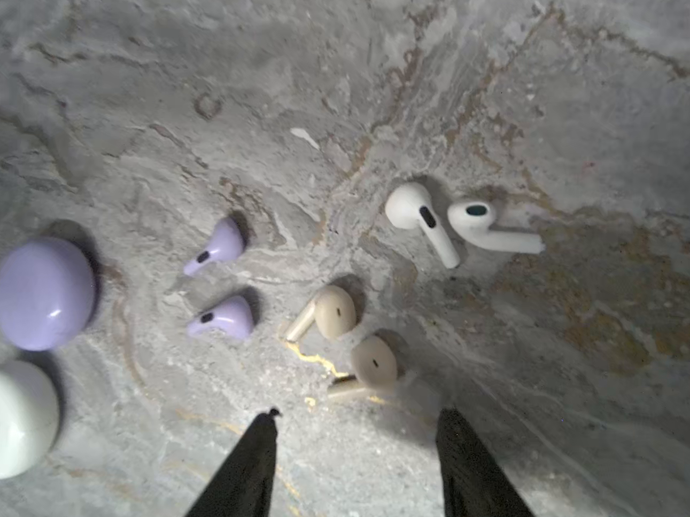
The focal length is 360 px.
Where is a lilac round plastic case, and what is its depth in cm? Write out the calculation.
Position in the image: (43, 296)
Edges: (19, 247), (67, 341)
Apparent size = √((67 - 19)² + (341 - 247)²) = 106 px
True size ≈ 4.6 cm
Distance = focal length × true size / apparent size = 360 × 4.6 / 106 = 15.6 cm
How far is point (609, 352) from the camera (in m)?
0.115
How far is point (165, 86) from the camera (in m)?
0.170
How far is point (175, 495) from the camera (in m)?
0.159
